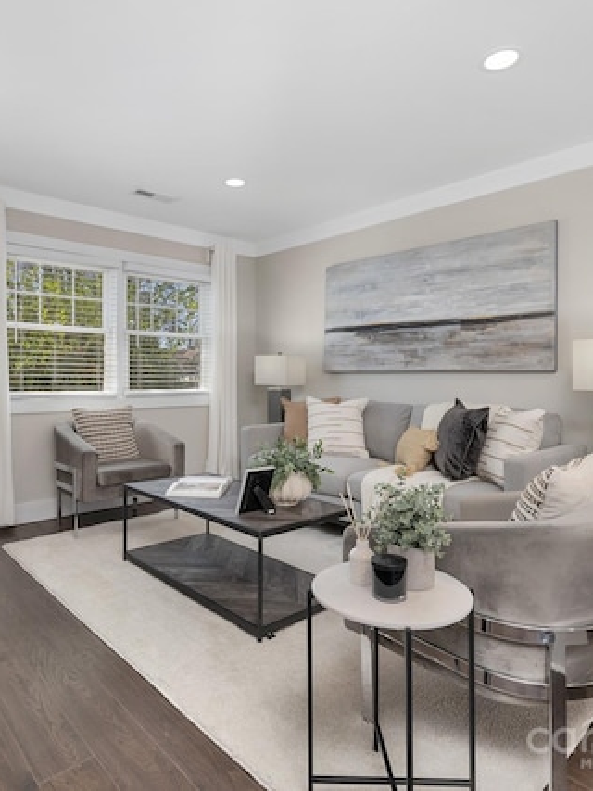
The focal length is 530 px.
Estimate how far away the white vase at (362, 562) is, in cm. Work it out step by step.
Endpoints: (361, 537), (358, 586)
Actual size ≈ 13.3 cm
Apparent size = √((361 - 358)² + (586 - 537)²) = 49 px
Depth = focal length · actual size / apparent size = 530 · 13.3 / 49 = 143.9 cm
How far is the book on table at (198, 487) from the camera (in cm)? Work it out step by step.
Endpoints: (169, 486), (227, 487)
Actual size ≈ 35.4 cm
Apparent size = √((227 - 169)² + (487 - 486)²) = 58 px
Depth = focal length · actual size / apparent size = 530 · 35.4 / 58 = 323.5 cm
